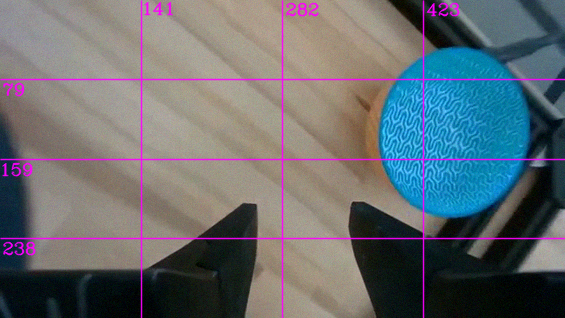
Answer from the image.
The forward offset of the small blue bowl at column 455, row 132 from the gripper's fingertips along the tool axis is 3.9 in.
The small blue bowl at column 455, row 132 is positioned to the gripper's right.
